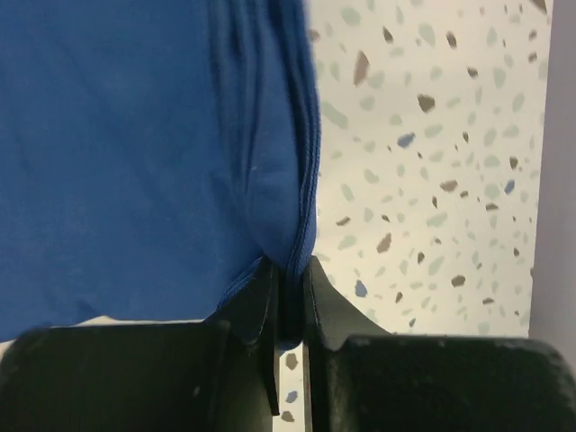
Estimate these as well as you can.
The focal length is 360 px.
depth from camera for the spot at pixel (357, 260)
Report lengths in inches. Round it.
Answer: Approximately 14 inches.
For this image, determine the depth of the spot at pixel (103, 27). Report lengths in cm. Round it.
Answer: Somewhere near 21 centimetres.
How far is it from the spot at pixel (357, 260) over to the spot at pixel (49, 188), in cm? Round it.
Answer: They're about 26 centimetres apart.
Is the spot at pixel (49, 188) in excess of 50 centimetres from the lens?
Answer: no
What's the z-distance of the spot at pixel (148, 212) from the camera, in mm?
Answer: About 248 millimetres from the camera.
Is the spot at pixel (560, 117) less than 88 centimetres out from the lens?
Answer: yes
